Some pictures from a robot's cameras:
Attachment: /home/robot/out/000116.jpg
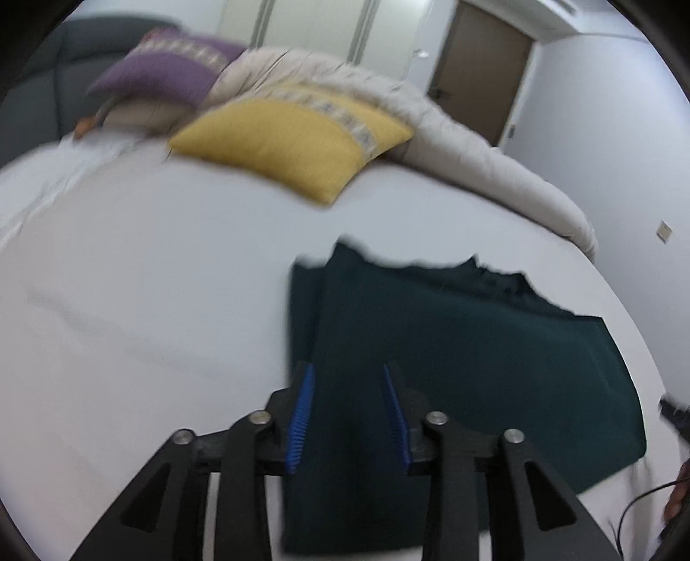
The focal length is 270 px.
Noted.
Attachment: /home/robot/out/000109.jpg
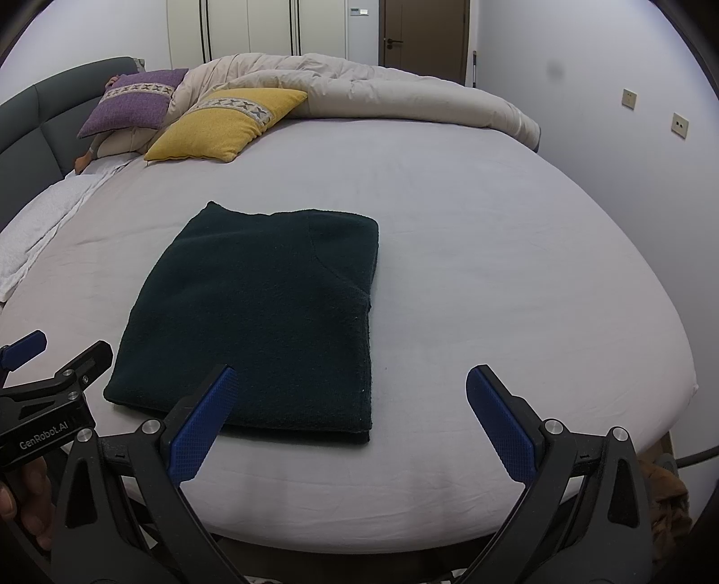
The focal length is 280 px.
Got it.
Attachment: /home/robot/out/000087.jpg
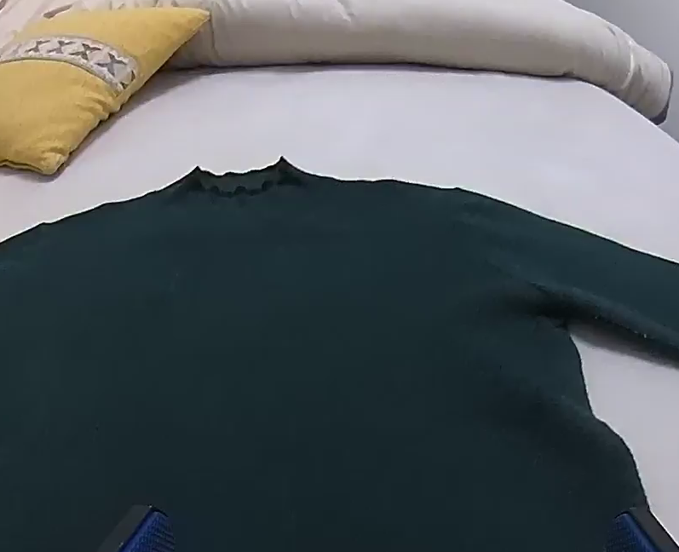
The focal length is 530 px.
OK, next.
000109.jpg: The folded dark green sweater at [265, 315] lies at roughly 8.5 inches from the camera.
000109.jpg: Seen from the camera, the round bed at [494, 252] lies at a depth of 12.4 inches.
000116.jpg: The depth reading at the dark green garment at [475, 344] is 8.3 inches.
